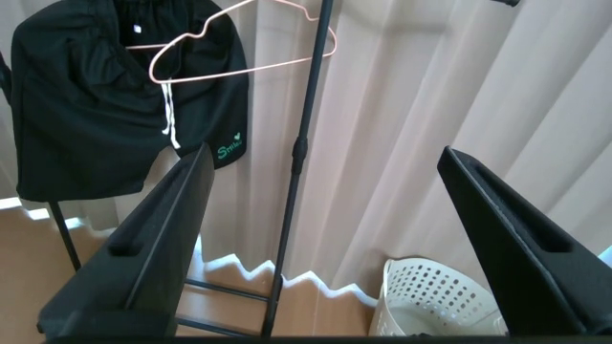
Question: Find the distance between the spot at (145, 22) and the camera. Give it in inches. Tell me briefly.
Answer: I'd say 24.3 in.

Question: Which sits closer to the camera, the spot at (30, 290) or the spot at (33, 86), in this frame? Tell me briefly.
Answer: The spot at (33, 86) is closest.

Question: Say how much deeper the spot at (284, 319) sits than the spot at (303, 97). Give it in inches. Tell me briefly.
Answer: Estimated 15.8 in.

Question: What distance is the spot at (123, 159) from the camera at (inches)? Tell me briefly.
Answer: That's 26.8 in.

